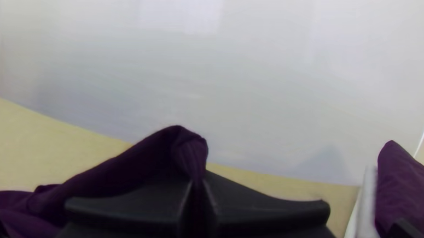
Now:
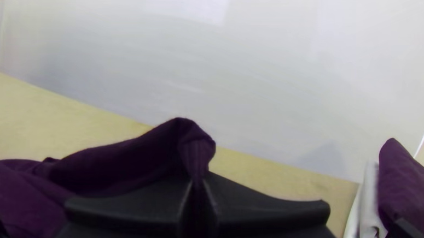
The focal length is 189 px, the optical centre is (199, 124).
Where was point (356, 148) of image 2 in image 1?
[356, 150]
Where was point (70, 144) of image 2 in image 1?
[66, 170]
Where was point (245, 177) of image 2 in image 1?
hidden
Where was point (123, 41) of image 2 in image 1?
[112, 61]
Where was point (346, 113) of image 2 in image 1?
[343, 116]
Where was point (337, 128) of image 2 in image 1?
[334, 132]
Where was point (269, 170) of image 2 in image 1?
[264, 184]
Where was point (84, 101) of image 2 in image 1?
[80, 121]
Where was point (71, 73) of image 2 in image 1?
[65, 94]
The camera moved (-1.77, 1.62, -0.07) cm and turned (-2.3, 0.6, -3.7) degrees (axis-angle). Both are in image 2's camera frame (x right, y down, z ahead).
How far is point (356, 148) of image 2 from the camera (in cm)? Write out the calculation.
Match in image 1: (356, 150)
Lens distortion: too large to triangulate
Depth: about 38.2 cm
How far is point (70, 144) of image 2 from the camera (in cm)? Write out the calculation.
Match in image 1: (66, 170)
Lens distortion: too large to triangulate
Depth: about 20.4 cm
